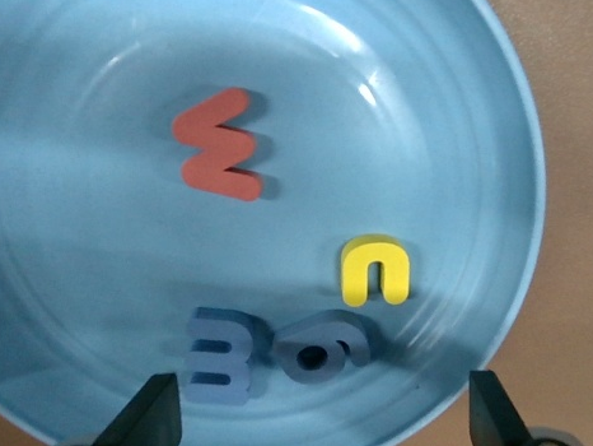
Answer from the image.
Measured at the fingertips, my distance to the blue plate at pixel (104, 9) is 134 mm.
